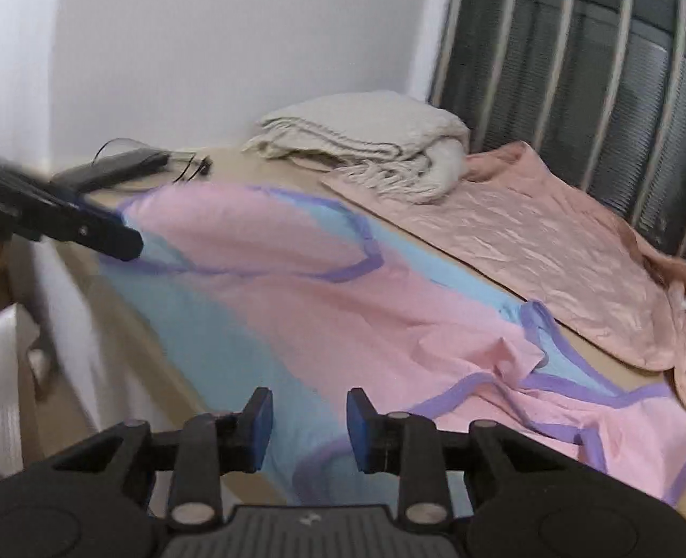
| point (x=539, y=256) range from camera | 454 millimetres |
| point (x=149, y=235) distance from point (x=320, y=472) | 259 millimetres |
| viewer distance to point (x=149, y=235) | 320 millimetres |
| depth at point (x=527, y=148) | 747 millimetres |
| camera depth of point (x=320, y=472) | 157 millimetres |
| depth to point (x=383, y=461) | 93 millimetres |
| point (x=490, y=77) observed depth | 777 millimetres |
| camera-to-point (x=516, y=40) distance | 749 millimetres |
